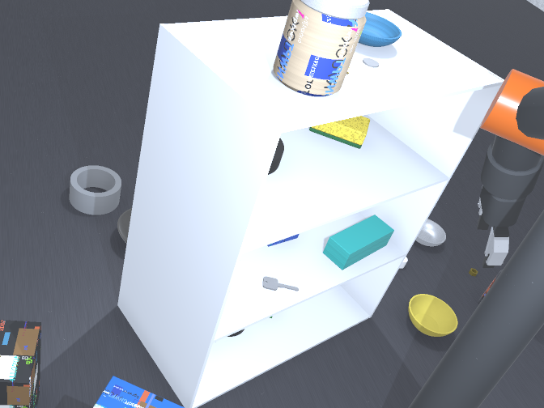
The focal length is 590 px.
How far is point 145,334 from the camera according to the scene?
942mm

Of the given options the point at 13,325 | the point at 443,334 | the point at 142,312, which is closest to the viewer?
the point at 13,325

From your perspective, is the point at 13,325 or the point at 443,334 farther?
the point at 443,334

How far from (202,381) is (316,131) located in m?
0.44

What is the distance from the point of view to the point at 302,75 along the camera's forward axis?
0.63 m

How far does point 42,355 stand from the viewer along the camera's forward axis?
892 millimetres

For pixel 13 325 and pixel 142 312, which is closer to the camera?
pixel 13 325

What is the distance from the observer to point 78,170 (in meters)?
1.18

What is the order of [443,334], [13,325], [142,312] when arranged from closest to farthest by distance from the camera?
[13,325] < [142,312] < [443,334]

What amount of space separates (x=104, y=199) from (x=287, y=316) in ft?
1.39

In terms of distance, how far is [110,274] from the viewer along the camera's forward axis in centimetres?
105.2

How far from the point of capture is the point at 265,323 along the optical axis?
1057 mm

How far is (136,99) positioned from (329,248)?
804 mm

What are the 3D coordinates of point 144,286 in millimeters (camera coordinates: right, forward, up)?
(-198, 900, -127)

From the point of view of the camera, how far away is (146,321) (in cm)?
92.7

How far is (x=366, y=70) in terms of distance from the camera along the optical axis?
0.74 metres

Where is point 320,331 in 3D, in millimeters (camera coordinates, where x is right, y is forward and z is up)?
(89, 1078, -233)

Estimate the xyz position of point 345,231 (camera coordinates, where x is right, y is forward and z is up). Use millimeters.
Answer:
(121, 981, -45)

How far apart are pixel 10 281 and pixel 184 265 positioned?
386mm

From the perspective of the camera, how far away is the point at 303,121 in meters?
0.60

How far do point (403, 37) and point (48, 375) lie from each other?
28.71 inches

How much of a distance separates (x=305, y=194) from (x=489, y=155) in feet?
0.78
